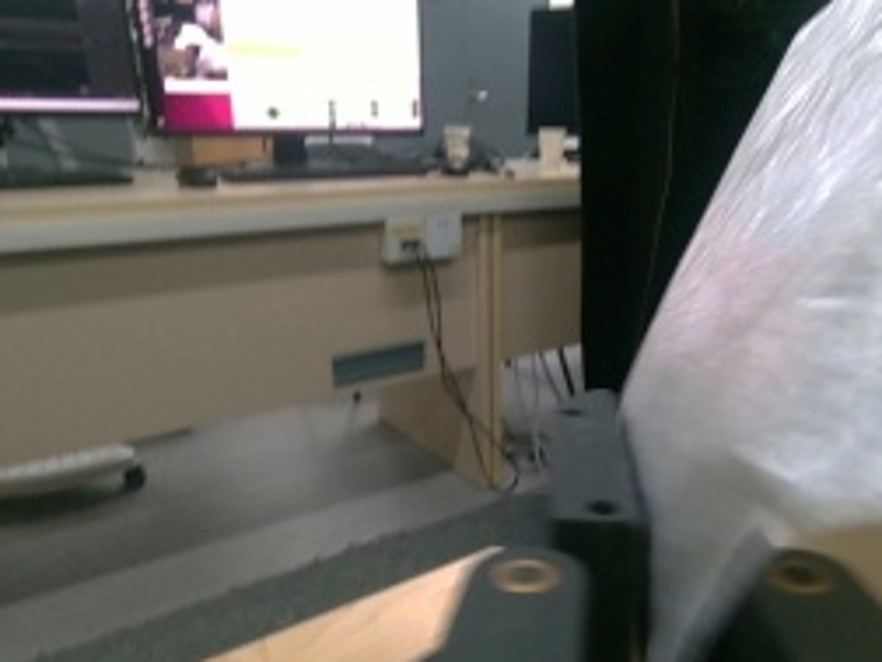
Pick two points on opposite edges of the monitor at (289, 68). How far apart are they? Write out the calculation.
Physical size ≈ 56.8 cm
Edges: (145, 68), (418, 68)
Size in pixels = 418 - 145 = 273 px
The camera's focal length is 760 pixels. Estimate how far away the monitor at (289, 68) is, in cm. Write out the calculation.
Depth = focal length * physical size / size in pixels = 760 * 56.8 / 273 = 158.1 cm
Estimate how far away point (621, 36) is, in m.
1.319
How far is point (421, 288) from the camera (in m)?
1.562
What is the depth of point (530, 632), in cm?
6.5
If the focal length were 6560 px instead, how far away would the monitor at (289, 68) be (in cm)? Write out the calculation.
Depth = focal length * physical size / size in pixels = 6560 * 56.8 / 273 = 1364.9 cm
